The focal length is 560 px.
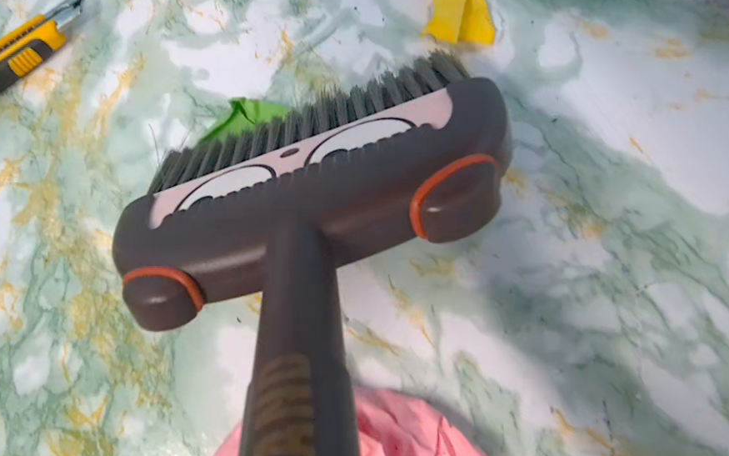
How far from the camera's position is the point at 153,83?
12.84 inches

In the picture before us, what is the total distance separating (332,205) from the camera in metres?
0.162

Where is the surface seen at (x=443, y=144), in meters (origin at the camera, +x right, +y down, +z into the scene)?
(0.022, -0.023, 0.165)

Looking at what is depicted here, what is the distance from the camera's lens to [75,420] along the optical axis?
257 mm

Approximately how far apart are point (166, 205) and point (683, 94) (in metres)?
0.227

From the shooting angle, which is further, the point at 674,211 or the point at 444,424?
the point at 674,211

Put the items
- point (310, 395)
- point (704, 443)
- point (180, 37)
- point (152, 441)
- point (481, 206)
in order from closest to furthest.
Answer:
1. point (310, 395)
2. point (481, 206)
3. point (704, 443)
4. point (152, 441)
5. point (180, 37)

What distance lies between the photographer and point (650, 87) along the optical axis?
0.270m

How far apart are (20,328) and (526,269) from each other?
0.253 metres

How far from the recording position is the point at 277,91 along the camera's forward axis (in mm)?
307

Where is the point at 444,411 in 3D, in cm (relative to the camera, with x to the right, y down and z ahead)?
(2.9, 6.7, 23.5)

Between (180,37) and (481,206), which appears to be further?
(180,37)

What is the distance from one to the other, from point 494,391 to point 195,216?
0.135 m

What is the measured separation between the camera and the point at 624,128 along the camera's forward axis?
26.5 centimetres

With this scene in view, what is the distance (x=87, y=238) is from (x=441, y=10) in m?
0.222

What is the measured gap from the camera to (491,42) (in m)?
0.294

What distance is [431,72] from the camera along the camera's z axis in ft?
0.650
